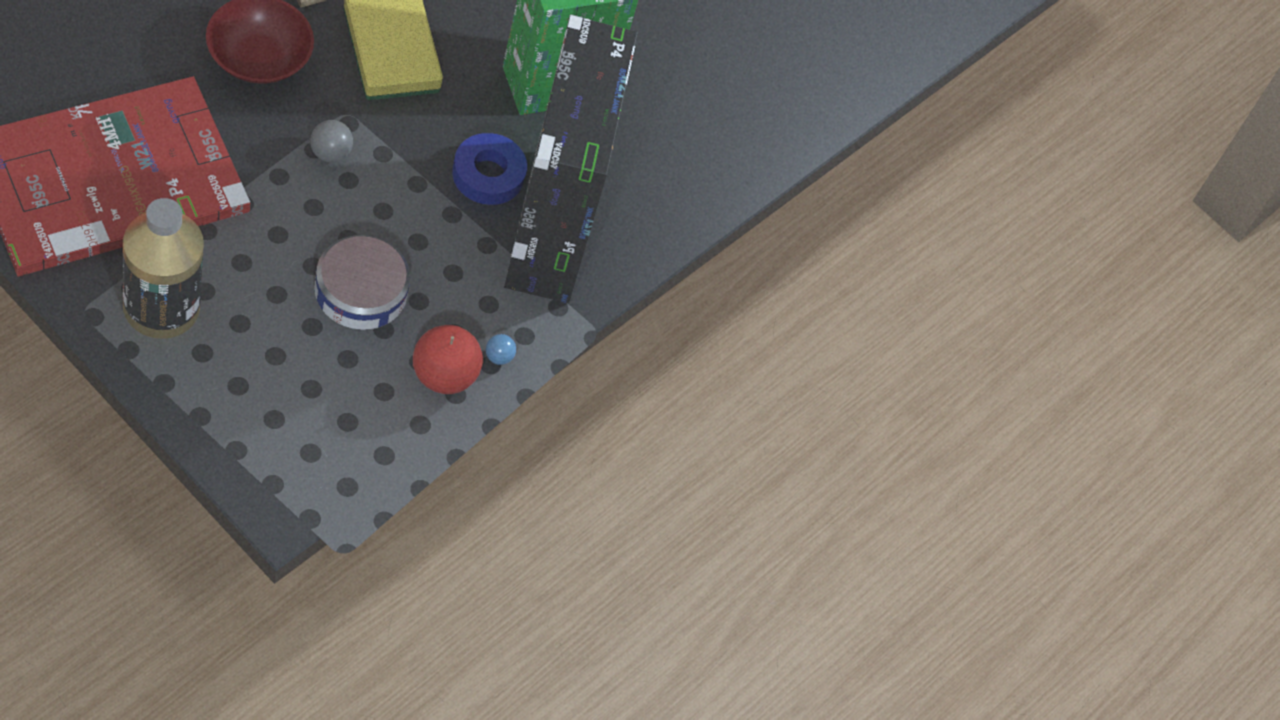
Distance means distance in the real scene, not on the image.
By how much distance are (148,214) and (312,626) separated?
915 millimetres

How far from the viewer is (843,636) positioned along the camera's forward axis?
3.071 m

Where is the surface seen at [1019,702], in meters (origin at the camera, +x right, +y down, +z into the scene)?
(0.460, 0.415, 3.069)

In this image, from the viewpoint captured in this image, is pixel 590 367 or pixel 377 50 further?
pixel 590 367

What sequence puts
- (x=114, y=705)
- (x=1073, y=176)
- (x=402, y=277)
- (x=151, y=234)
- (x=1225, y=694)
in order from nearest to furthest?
(x=151, y=234)
(x=402, y=277)
(x=114, y=705)
(x=1225, y=694)
(x=1073, y=176)

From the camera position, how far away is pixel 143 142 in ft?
7.709

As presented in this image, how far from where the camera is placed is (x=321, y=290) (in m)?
2.286

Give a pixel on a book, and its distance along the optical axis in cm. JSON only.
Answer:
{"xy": [110, 173], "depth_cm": 232.6}

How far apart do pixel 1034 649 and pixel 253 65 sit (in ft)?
4.147

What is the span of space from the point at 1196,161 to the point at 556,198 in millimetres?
1577

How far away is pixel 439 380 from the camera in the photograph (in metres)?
2.251

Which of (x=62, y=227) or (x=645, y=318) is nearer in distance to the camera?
(x=62, y=227)

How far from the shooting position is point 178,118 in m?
2.370

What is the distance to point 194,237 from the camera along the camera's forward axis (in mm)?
2188

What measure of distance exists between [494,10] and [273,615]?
32.58 inches

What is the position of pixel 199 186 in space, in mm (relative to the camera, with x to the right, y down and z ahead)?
(-406, -160, 2336)

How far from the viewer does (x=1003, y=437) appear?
325.6 cm

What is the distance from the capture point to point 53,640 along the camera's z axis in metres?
2.890
